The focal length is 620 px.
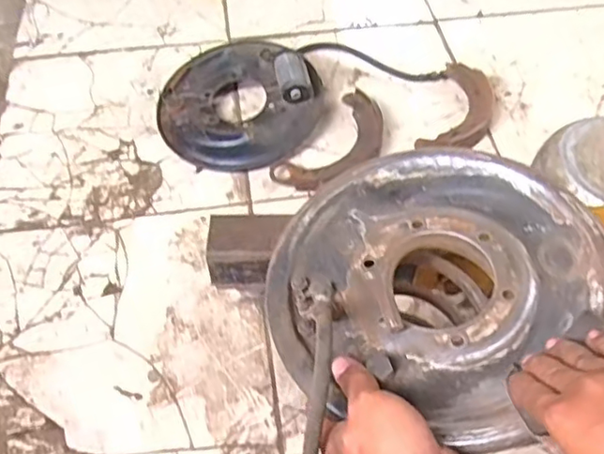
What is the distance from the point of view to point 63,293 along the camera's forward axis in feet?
2.738

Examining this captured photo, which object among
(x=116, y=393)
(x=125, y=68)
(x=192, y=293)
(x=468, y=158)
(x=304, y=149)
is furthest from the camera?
(x=125, y=68)

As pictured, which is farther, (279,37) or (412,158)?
(279,37)

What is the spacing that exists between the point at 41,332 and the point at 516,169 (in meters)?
0.616

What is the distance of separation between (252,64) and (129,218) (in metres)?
0.335

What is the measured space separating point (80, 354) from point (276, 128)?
43.5 centimetres

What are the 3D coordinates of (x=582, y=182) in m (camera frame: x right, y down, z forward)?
(0.359, -0.057, 0.787)

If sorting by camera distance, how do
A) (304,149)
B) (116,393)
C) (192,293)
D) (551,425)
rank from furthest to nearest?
(304,149), (192,293), (116,393), (551,425)

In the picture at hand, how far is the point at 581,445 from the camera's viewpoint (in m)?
0.344

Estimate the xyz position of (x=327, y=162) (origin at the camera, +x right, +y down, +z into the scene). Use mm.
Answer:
(40, -100, 960)

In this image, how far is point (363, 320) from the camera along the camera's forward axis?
489 millimetres

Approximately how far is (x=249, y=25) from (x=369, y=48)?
0.760 ft

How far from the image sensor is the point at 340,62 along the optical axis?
1.104 m

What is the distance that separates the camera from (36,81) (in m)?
1.070

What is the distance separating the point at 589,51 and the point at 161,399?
0.955 meters

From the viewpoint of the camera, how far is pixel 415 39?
1.154 meters

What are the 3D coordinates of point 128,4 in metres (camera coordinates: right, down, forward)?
(-0.339, -0.434, 1.202)

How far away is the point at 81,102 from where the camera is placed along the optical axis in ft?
3.412

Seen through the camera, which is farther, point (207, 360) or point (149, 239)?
point (149, 239)

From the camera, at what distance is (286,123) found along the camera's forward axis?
0.968 m

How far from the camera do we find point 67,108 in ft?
3.402

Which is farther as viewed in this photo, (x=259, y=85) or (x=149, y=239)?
(x=259, y=85)

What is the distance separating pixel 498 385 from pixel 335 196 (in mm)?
211
